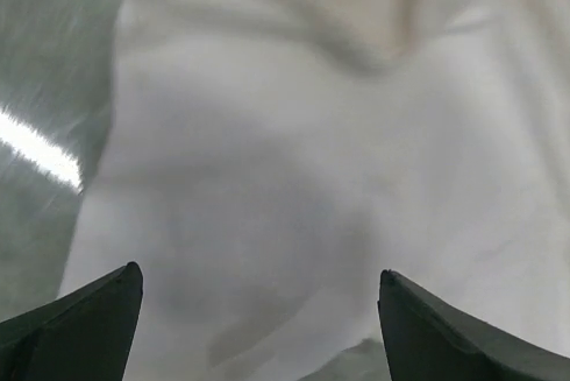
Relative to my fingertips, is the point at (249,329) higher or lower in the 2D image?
Lower.
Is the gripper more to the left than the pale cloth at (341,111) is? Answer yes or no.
Yes.
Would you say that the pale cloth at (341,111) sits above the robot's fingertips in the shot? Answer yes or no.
Yes.
